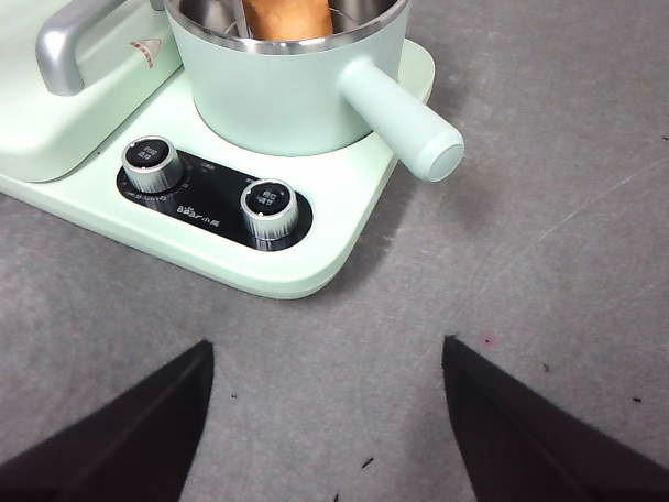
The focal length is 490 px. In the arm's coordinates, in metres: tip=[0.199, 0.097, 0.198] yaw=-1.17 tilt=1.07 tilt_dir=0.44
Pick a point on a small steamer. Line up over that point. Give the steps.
Small steamer: pixel (295, 94)
Where the gripper would land: below the picture
Gap right in the picture ≈ -0.023 m
Gap up in the picture ≈ 0.199 m
Picture right, in the arm's axes = (cos(yaw), sin(yaw)) = (cos(-1.17), sin(-1.17)) = (0.390, -0.921)
Picture up, in the arm's axes = (-sin(yaw), cos(yaw)) = (0.921, 0.390)
Move = gap right × picture right + gap up × picture up = -0.023 × (0.390, -0.921) + 0.199 × (0.921, 0.390) = (0.174, 0.099) m
Goal = tip + move = (0.199, 0.097) + (0.174, 0.099) = (0.373, 0.196) m
Distance to move = √(0.174² + 0.099²) = 0.200 m
Lined up before moving (within 0.02 m)? 0.200 ≥ 0.02, so no
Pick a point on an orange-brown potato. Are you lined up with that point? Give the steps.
Orange-brown potato: pixel (284, 7)
Where the gripper would land: below the picture
Gap right in the picture ≈ -0.029 m
Gap up in the picture ≈ 0.240 m
Picture right, in the arm's axes = (cos(yaw), sin(yaw)) = (cos(-1.17), sin(-1.17)) = (0.390, -0.921)
Picture up, in the arm's axes = (-sin(yaw), cos(yaw)) = (0.921, 0.390)
Move = gap right × picture right + gap up × picture up = -0.029 × (0.390, -0.921) + 0.240 × (0.921, 0.390) = (0.210, 0.120) m
Goal = tip + move = (0.199, 0.097) + (0.210, 0.120) = (0.409, 0.217) m
Distance to move = √(0.210² + 0.120²) = 0.242 m
Lined up (within 0.02 m)? 0.242 ≥ 0.02, so no
